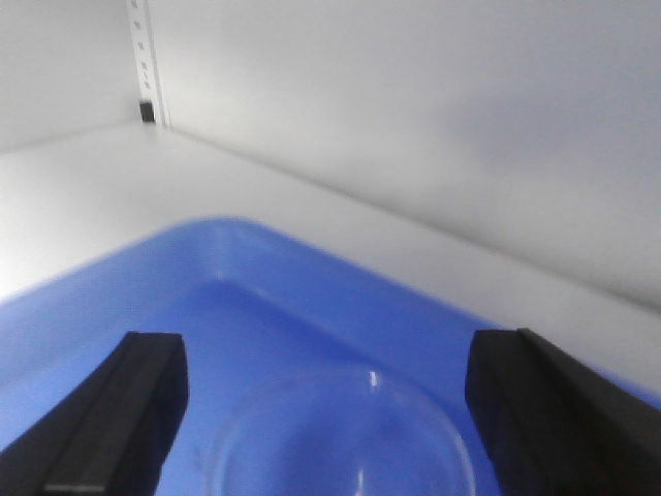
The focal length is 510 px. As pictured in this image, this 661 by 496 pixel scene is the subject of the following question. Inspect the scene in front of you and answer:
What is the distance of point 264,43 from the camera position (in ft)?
1.386

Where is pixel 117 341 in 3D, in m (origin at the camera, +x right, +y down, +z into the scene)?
(-0.103, 0.054, 0.251)

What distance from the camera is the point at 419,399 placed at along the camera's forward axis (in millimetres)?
230

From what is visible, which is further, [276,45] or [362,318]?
[276,45]

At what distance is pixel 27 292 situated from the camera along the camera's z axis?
0.231m

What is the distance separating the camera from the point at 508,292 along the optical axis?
307 mm

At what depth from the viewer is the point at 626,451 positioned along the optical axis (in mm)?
65

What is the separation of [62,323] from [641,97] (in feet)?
1.003

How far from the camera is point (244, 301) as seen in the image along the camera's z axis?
0.919ft

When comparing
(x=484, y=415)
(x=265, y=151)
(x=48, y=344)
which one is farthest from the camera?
(x=265, y=151)

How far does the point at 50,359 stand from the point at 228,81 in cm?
30.7

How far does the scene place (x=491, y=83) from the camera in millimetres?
314

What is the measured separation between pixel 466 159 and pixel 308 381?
189 millimetres

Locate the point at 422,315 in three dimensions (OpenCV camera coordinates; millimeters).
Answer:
(43, 39, 239)

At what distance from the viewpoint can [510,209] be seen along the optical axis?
1.101ft

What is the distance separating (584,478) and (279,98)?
0.402m

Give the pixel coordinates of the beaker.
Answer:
(341, 438)

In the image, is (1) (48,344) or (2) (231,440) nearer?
(2) (231,440)
